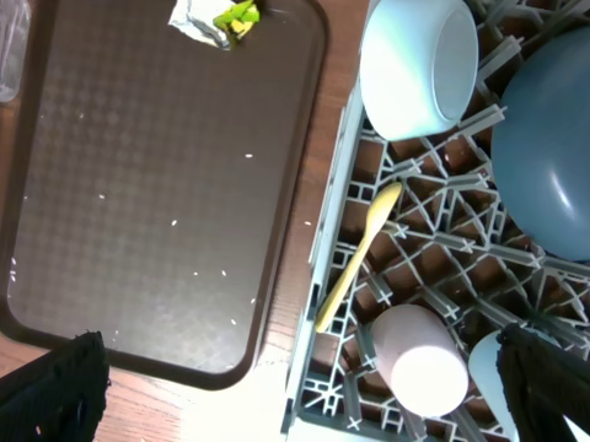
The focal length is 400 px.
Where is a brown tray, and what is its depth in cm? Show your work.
Position in the image: (166, 118)
Edges: (110, 355), (179, 33)
Apparent size = sqrt((179 - 110)^2 + (355 - 33)^2) = 329 px
True size: about 34.8 cm
Distance from the camera = focal length * true size / apparent size = 400 * 34.8 / 329 = 42.3 cm
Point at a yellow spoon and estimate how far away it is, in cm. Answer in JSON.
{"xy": [385, 201], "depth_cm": 36.3}
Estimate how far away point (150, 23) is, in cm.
41.0
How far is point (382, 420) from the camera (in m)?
0.397
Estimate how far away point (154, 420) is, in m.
0.430
